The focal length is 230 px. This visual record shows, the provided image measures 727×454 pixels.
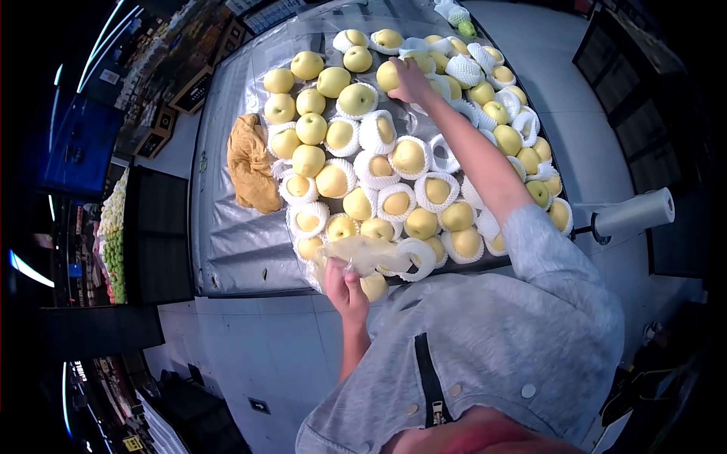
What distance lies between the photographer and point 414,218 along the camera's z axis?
565 mm

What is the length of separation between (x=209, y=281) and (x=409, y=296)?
913 millimetres

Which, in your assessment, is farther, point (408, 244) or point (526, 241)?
point (408, 244)

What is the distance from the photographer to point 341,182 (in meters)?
0.56

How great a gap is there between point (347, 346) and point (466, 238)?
15.03 inches

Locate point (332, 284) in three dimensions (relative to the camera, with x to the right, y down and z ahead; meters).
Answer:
(-0.052, 0.074, 0.341)

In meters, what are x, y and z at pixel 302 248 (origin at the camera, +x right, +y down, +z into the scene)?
(-0.178, 0.038, 0.627)

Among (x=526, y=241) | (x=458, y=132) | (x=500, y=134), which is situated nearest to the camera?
(x=526, y=241)

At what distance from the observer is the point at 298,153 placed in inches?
20.74

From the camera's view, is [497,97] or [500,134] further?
[497,97]

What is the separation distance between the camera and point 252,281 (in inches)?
31.70

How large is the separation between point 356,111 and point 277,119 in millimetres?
207

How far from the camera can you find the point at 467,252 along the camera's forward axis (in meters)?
0.55

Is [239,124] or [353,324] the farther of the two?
[239,124]

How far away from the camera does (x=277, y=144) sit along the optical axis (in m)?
0.52

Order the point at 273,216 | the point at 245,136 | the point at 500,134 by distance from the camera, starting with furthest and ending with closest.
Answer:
the point at 273,216 > the point at 245,136 > the point at 500,134

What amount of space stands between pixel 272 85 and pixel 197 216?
0.81 m

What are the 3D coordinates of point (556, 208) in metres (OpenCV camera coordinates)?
(0.512, -0.071, 0.475)

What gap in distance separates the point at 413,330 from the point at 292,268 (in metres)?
0.54

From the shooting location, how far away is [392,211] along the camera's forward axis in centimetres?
58.0

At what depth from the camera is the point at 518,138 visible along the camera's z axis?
1.573 ft

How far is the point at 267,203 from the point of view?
2.063ft

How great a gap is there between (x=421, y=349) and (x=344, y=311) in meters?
0.14
